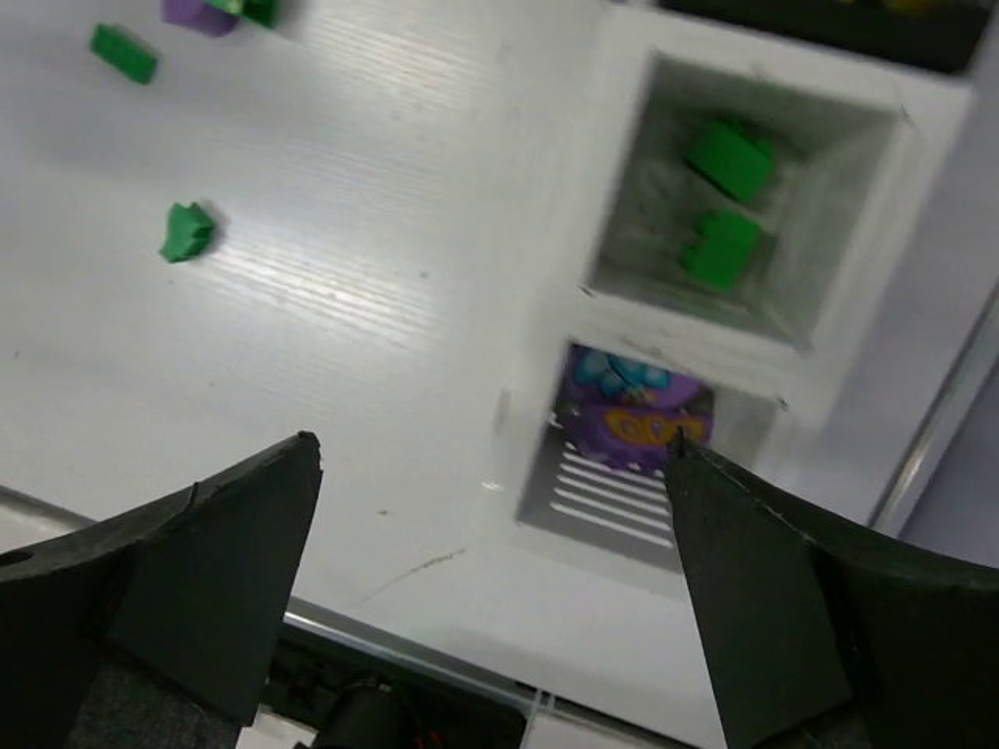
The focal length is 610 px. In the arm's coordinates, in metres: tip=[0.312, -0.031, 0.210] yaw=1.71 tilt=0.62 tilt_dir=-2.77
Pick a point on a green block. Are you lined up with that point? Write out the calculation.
Green block: at (715, 258)
Going straight down, the gripper lands at: (533, 371)
Offset right in the image ≈ 0.068 m
Offset up in the image ≈ 0.034 m
Image right, in the arm's axes = (cos(yaw), sin(yaw)) = (cos(1.71), sin(1.71)) = (-0.139, 0.990)
Image up, in the arm's axes = (-sin(yaw), cos(yaw)) = (-0.990, -0.139)
Move = offset right · image right + offset up · image up = 0.068 · (-0.139, 0.990) + 0.034 · (-0.990, -0.139) = (-0.043, 0.063) m
New position = tip + move = (0.312, -0.031) + (-0.043, 0.063) = (0.269, 0.032) m
Distance to move = √((-0.043)² + 0.063²) = 0.076 m
Lined up (within 0.02 m)? 0.076 ≥ 0.02, so no
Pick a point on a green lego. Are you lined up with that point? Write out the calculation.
Green lego: at (116, 46)
Going straight down, the gripper lands at: (533, 371)
Offset right in the image ≈ -0.247 m
Offset up in the image ≈ 0.142 m
Image right, in the arm's axes = (cos(yaw), sin(yaw)) = (cos(1.71), sin(1.71)) = (-0.139, 0.990)
Image up, in the arm's axes = (-sin(yaw), cos(yaw)) = (-0.990, -0.139)
Move = offset right · image right + offset up · image up = -0.247 · (-0.139, 0.990) + 0.142 · (-0.990, -0.139) = (-0.106, -0.264) m
New position = tip + move = (0.312, -0.031) + (-0.106, -0.264) = (0.206, -0.295) m
Distance to move = √((-0.106)² + (-0.264)²) = 0.284 m
Lined up (within 0.02 m)? 0.284 ≥ 0.02, so no
